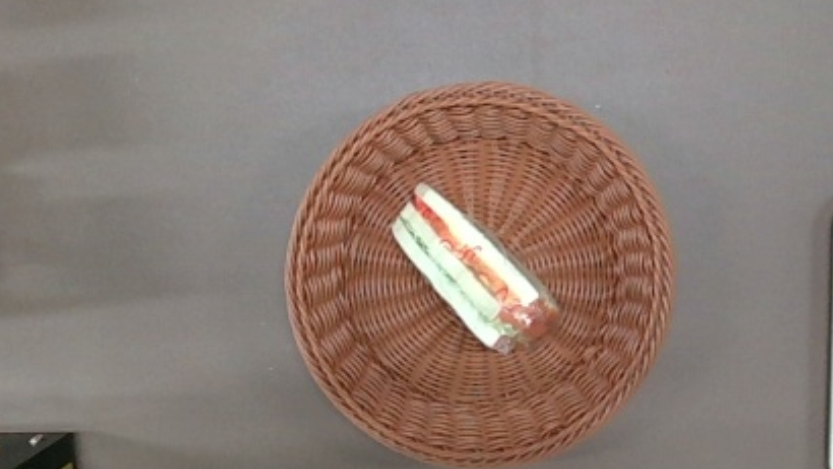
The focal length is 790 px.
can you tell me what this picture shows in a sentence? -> it's a view from above of a woven brown basket on a plain grey surface, with a single packaged item that looks like a sandwich inside.
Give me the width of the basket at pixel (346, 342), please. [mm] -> About 277 millimeters.
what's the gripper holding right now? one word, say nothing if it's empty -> nothing
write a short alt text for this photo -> a wrapped sandwich-like item lies in a round brown wicker basket on a grey surface.
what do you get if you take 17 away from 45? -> taking 17 away from 45 leaves 28.
